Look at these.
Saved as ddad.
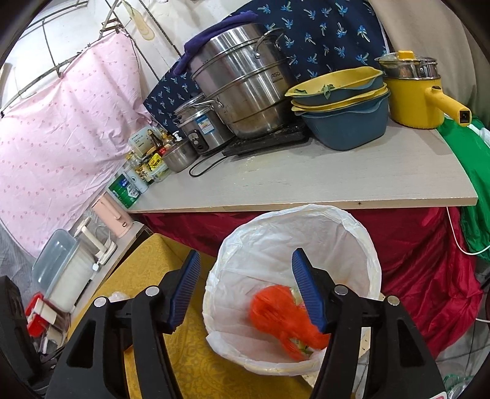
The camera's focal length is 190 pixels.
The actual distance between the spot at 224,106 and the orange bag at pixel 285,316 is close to 510 mm.
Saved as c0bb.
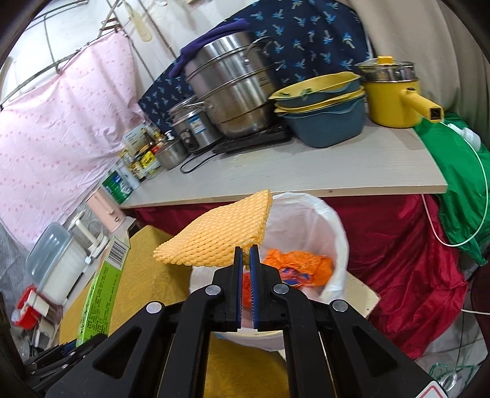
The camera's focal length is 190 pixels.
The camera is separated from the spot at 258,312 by 69 mm.
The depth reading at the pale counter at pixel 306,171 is 361 mm.
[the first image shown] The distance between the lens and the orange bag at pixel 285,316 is 284 mm.
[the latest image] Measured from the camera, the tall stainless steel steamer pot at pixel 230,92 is 459 mm away.
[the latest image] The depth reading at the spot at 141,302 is 322 mm.
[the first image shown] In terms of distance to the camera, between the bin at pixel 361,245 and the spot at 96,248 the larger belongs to the spot at 96,248.
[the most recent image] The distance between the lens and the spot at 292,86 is 457 mm.
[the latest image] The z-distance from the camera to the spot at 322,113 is 327 mm.
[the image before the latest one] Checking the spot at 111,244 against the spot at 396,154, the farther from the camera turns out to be the spot at 111,244.
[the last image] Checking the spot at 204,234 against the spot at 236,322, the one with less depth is the spot at 236,322.
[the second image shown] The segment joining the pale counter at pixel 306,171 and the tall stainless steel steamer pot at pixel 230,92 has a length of 314 mm.
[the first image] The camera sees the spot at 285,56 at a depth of 402 mm.
